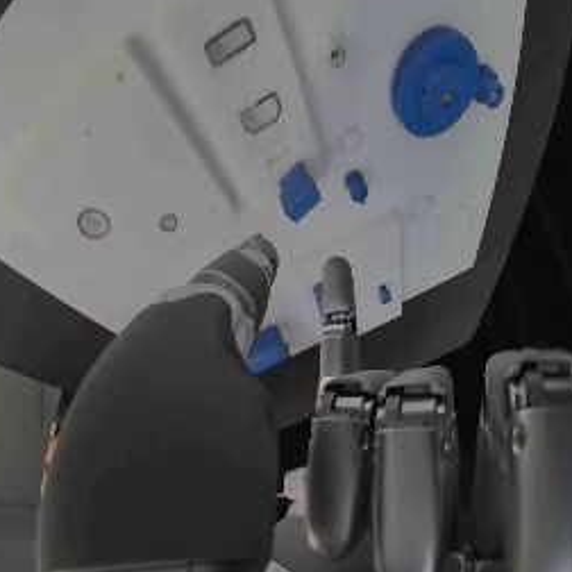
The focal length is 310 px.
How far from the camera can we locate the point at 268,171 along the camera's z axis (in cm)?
18.9

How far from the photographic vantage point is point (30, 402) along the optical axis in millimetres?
342

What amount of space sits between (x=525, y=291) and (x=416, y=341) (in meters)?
0.405

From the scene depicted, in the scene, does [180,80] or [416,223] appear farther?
[416,223]

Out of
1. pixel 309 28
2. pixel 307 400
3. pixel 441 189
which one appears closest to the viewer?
pixel 309 28

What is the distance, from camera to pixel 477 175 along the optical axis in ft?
0.745

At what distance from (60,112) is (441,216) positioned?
282 millimetres

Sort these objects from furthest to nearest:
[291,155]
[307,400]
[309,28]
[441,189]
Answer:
1. [307,400]
2. [441,189]
3. [291,155]
4. [309,28]

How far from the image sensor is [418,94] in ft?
0.536

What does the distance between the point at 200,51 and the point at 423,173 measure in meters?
0.169

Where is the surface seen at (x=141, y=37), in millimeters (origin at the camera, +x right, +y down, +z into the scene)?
(-69, -98, 125)

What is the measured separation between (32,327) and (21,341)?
0.028m

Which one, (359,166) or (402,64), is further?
(359,166)

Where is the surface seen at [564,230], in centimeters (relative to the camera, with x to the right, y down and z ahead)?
(49.2, -10.0, 41.6)

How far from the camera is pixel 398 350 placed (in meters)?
0.413

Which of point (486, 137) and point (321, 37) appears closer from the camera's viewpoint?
point (321, 37)

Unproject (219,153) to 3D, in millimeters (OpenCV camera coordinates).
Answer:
(-40, -65, 181)

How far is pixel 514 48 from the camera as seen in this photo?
0.154 meters

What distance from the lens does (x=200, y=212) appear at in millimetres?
196

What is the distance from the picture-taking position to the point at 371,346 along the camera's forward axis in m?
0.388

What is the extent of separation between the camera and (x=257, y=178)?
0.191m

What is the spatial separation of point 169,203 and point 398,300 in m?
0.227

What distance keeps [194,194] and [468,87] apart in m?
0.178
